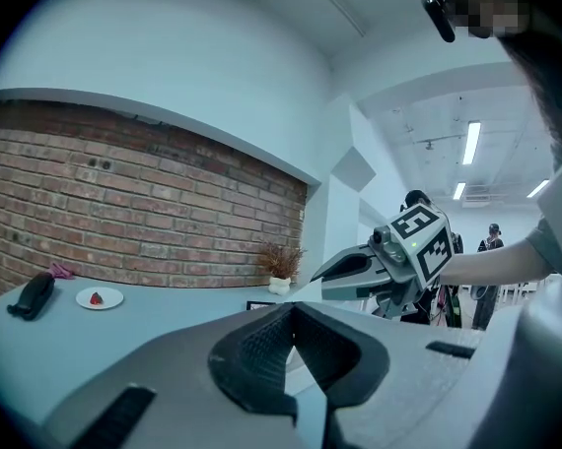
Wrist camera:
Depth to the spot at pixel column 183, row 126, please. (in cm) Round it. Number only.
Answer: 51
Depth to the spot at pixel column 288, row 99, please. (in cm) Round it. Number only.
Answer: 76
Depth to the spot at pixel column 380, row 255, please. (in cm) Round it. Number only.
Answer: 18
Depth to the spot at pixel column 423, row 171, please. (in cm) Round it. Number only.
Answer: 247
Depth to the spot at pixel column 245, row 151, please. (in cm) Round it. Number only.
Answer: 68
